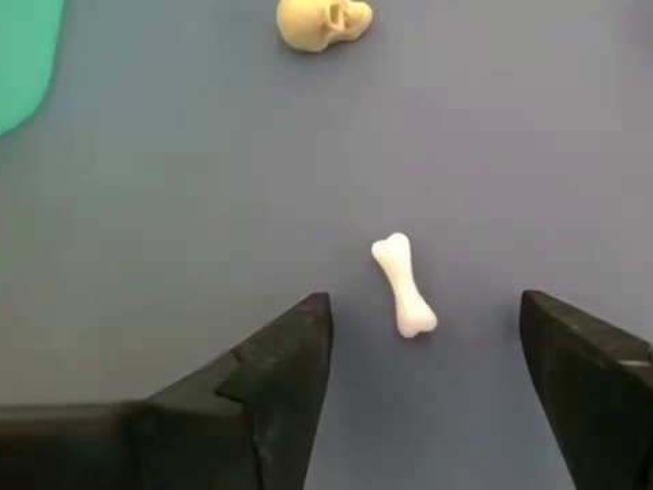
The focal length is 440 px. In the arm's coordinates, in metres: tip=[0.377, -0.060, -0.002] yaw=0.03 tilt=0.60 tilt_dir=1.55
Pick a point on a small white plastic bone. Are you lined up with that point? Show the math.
Small white plastic bone: pixel (404, 283)
Where the gripper would land, going straight down: (422, 318)
Gap right in the image ~ -0.005 m
Gap up in the image ~ 0.008 m
Image right, in the arm's axes = (cos(yaw), sin(yaw)) = (cos(0.03), sin(0.03)) = (1.000, 0.030)
Image up, in the arm's axes = (-sin(yaw), cos(yaw)) = (-0.030, 1.000)
Move = gap right * image right + gap up * image up = -0.005 * (1.000, 0.030) + 0.008 * (-0.030, 1.000) = (-0.005, 0.008) m
Target = tip + move = (0.377, -0.060) + (-0.005, 0.008) = (0.372, -0.052) m
Distance to move = sqrt((-0.005)**2 + 0.008**2) = 0.009 m
Lined up (within 0.02 m)? 0.009 < 0.02, so yes
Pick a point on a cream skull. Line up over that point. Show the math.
Cream skull: pixel (321, 21)
Where the gripper would land, going straight down: (422, 318)
Gap right in the image ~ -0.026 m
Gap up in the image ~ 0.074 m
Image right, in the arm's axes = (cos(yaw), sin(yaw)) = (cos(0.03), sin(0.03)) = (1.000, 0.030)
Image up, in the arm's axes = (-sin(yaw), cos(yaw)) = (-0.030, 1.000)
Move = gap right * image right + gap up * image up = -0.026 * (1.000, 0.030) + 0.074 * (-0.030, 1.000) = (-0.028, 0.073) m
Target = tip + move = (0.377, -0.060) + (-0.028, 0.073) = (0.349, 0.013) m
Distance to move = sqrt((-0.028)**2 + 0.073**2) = 0.078 m
Lined up before the move (within 0.02 m)? 0.078 >= 0.02, so no
